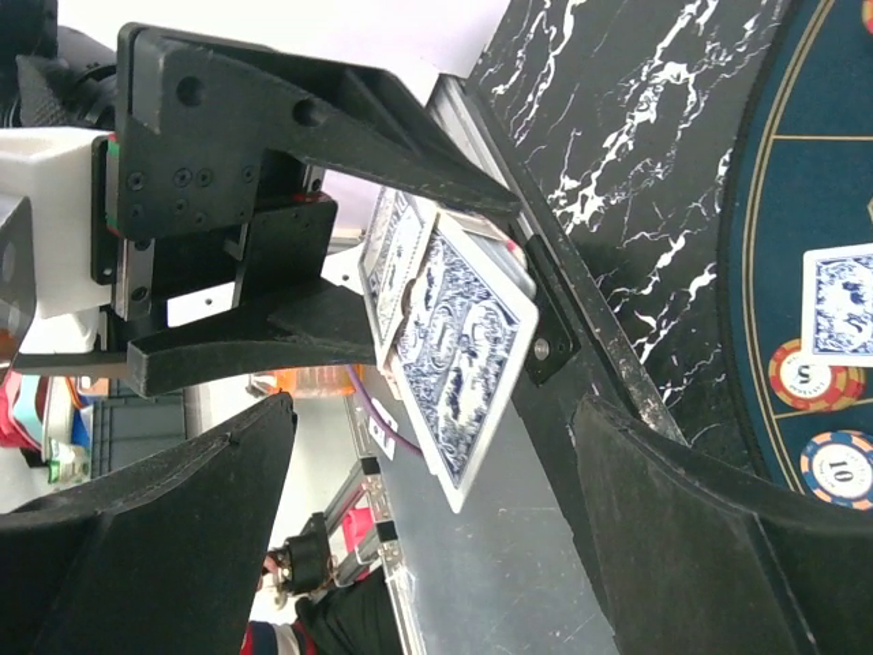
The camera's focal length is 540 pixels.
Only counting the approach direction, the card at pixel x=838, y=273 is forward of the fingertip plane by 5.1 inches.
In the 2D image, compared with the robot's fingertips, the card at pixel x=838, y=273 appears higher.
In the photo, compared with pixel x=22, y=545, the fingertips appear higher.
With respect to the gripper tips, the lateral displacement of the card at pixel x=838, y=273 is 8.6 inches to the right.
